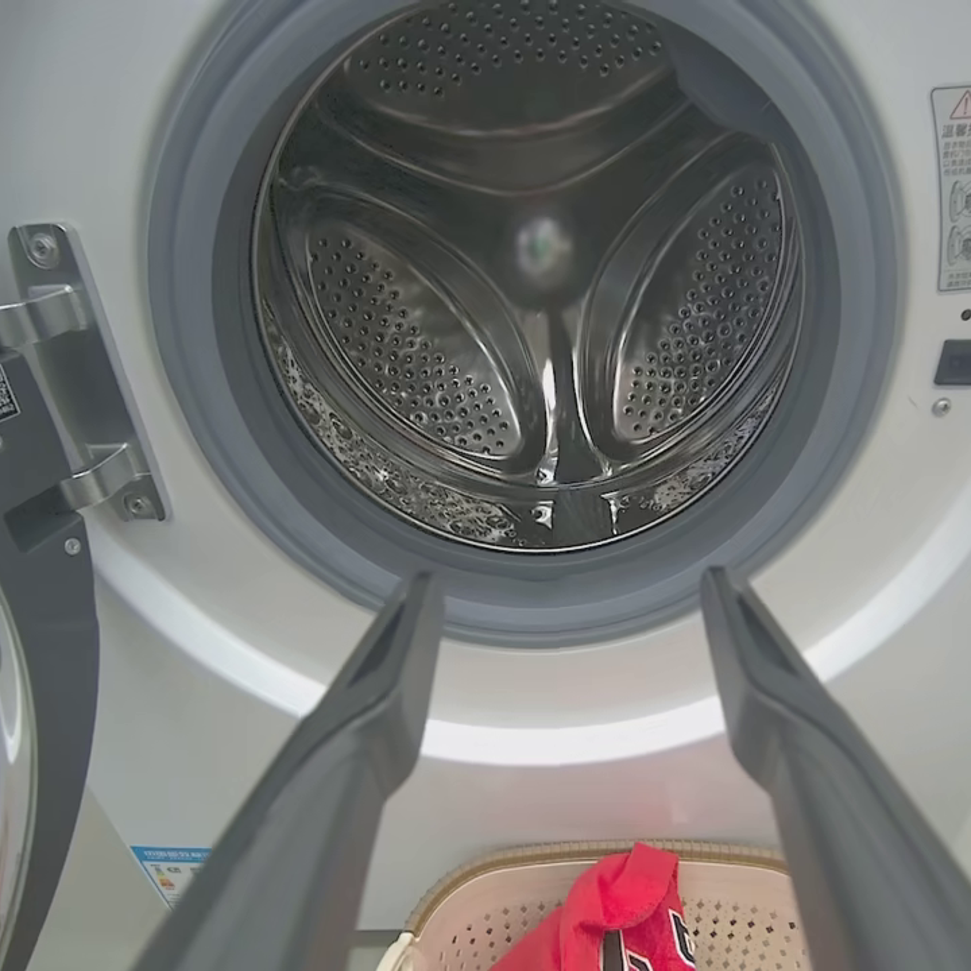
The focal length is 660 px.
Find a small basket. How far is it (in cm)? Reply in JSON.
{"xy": [490, 901], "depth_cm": 43.2}
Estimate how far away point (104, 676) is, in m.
0.346
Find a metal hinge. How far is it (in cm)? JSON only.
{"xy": [47, 328], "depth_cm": 25.6}
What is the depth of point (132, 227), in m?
0.251
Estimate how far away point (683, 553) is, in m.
0.340
